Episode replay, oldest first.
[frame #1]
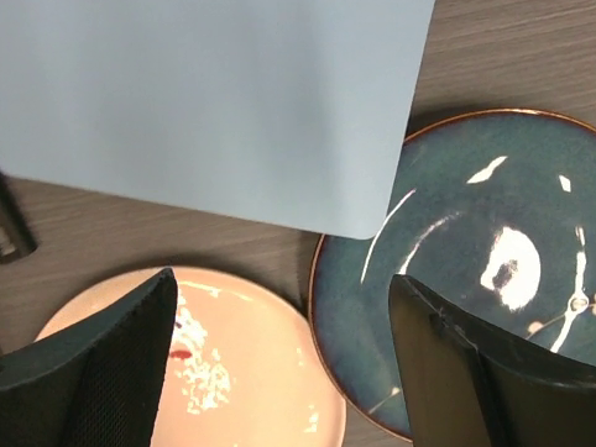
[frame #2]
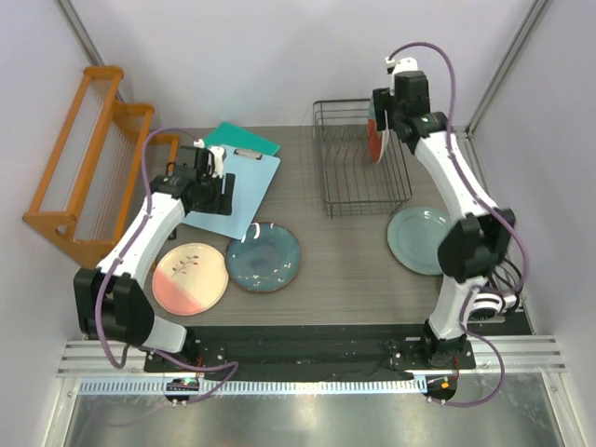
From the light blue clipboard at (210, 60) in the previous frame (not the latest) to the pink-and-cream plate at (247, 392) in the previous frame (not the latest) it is 20.7 centimeters.
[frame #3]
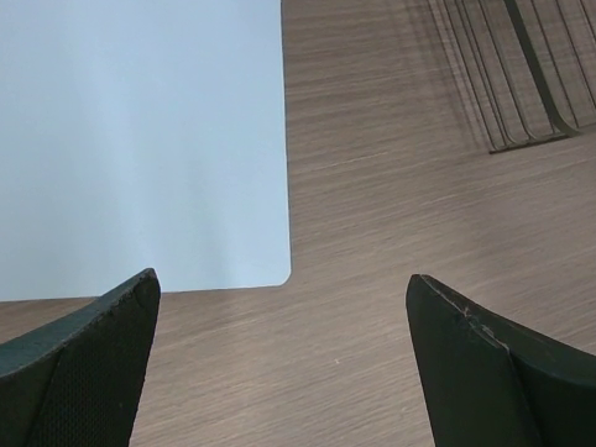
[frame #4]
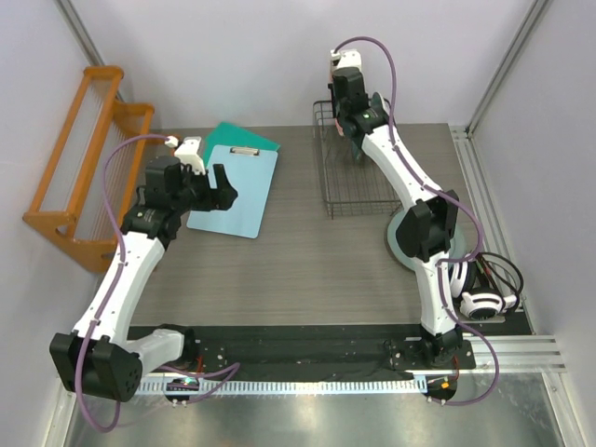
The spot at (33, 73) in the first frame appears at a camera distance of 25.2 centimeters.
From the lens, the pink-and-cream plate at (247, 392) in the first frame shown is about 31.8 centimeters away.
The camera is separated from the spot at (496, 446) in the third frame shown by 8.7 centimeters.
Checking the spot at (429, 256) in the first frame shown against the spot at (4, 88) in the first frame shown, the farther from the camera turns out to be the spot at (429, 256) in the first frame shown.
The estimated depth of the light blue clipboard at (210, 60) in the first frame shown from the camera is 25.2 centimeters.
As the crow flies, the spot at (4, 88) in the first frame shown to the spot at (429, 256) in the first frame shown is 25.6 centimeters.
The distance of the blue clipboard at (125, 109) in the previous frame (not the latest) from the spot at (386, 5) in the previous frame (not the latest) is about 26.0 centimeters.
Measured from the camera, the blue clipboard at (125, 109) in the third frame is 35.3 centimeters away.
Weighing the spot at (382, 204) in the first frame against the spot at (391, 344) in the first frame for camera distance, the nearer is the spot at (382, 204) in the first frame.
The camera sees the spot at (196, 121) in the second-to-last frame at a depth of 36.6 centimeters.
